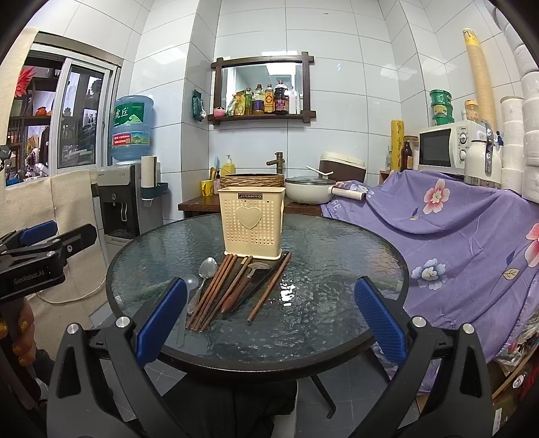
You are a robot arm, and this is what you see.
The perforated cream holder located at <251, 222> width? 13.6 centimeters
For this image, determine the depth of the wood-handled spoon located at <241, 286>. 33.2 centimeters
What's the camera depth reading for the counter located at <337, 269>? 41.8 centimeters
